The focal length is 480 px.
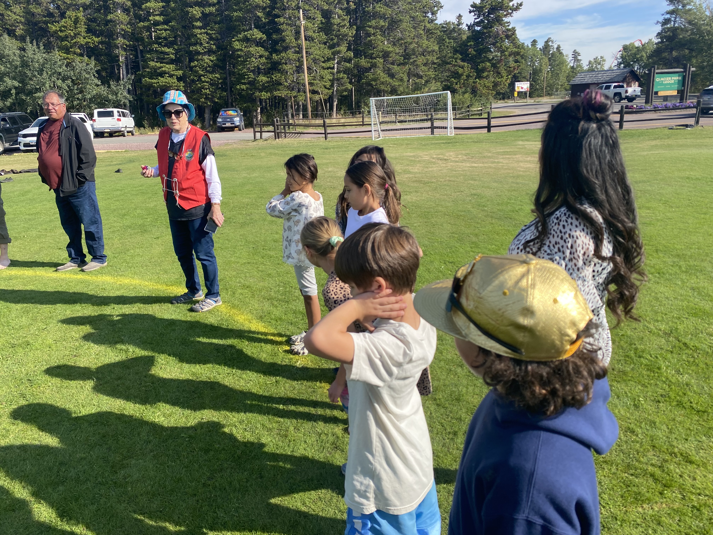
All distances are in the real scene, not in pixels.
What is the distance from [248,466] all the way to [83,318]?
10.9 feet

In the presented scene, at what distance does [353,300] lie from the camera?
1.78m

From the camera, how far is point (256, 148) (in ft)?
80.7

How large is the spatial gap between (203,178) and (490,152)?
49.7ft

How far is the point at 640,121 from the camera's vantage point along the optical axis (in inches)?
1008

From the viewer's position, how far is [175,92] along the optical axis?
5.02 meters

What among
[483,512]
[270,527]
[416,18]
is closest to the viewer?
[483,512]

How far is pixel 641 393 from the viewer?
3.47 meters

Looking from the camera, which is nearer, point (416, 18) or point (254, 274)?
point (254, 274)

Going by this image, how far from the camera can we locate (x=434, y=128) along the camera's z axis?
28969mm

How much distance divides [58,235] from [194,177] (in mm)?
5179

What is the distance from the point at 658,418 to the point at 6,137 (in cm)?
3157

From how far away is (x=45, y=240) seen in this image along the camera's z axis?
840 centimetres

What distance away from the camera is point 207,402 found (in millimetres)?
3713

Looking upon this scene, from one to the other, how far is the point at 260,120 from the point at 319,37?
16571mm

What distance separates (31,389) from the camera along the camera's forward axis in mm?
3902

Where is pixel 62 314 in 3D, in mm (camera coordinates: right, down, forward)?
(-3284, 525, 5359)

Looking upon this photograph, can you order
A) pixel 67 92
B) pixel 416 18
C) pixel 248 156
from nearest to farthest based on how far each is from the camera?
pixel 248 156 → pixel 67 92 → pixel 416 18

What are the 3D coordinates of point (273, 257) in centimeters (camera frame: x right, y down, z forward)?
(-124, -14, 715)

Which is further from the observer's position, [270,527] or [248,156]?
[248,156]

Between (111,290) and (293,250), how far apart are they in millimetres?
3192

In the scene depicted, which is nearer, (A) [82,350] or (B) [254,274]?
(A) [82,350]

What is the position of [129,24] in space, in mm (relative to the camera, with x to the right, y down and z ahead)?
(-26790, -28560, 56469)
